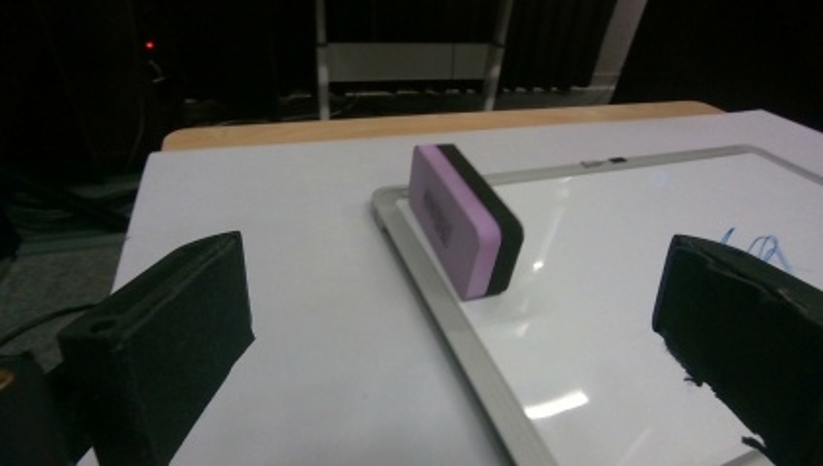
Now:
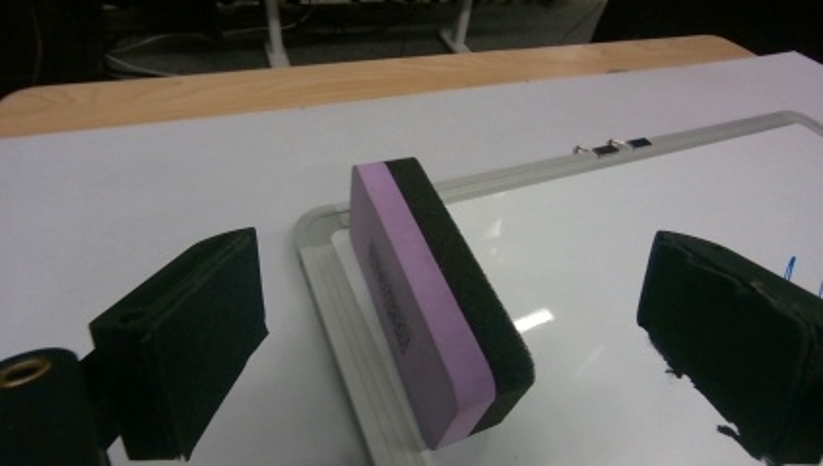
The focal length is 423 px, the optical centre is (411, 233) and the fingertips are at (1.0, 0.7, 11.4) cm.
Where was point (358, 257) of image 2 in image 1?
[414, 211]
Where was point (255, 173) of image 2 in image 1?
[340, 171]
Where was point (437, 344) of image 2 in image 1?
[468, 214]
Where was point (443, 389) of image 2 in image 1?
[471, 240]
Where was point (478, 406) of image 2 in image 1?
[492, 244]
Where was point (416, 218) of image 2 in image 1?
[456, 168]
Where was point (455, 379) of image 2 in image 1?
[477, 225]
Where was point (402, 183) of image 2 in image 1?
[447, 155]
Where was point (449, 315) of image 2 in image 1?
[475, 204]
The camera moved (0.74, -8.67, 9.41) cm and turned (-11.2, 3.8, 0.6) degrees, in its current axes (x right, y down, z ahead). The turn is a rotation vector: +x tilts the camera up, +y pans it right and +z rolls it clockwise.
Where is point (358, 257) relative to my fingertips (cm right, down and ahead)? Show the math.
Match in image 1: (414, 211)
Lens distortion: small
Corrected for the turn = (414, 211) rotated by (11.2, -3.8, -0.6) degrees = (385, 126)
Shift in y = 126 - 257 = -131 px
Pixels from centre = 126 - 233 = -107 px
Depth = (focal length × move down - pixels from centre × move ahead) / shift = (423 × (-8.67) - (-107) × 9.41) / (-131) = (-3667.41 - (-1006.87)) / (-131) = -2660.54 / (-131) = 20.3 cm
Right of the camera = (x - centre x) × depth / focal length = (358 - 411) × 20.3 / 423 = -2.5 cm
Down from the camera = (y - centre y) × depth / focal length = (257 - 233) × 20.3 / 423 = 1.2 cm
From the fingertips = (right, down, depth) - fingertips = (-2.5, 1.2, 20.3) - (1.0, 0.7, 11.4) = (-3.5, 0.5, 8.9) cm
Between the fingers? no
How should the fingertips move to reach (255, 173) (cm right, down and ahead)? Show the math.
Match in image 1: (340, 171)
Lens distortion: small
Corrected for the turn = (340, 171) rotated by (11.2, -3.8, -0.6) degrees = (305, 82)
Shift in y = 82 - 173 = -91 px
Pixels from centre = 82 - 233 = -151 px
Depth = (focal length × move down - pixels from centre × move ahead) / shift = (423 × (-8.67) - (-151) × 9.41) / (-91) = (-3667.41 - (-1420.91)) / (-91) = -2246.5 / (-91) = 24.7 cm
Right of the camera = (x - centre x) × depth / focal length = (255 - 411) × 24.7 / 423 = -9.1 cm
Down from the camera = (y - centre y) × depth / focal length = (173 - 233) × 24.7 / 423 = -3.5 cm
From the fingertips = (right, down, depth) - fingertips = (-9.1, -3.5, 24.7) - (1.0, 0.7, 11.4) = (-10.1, -4.2, 13.3) cm
Between the fingers? no
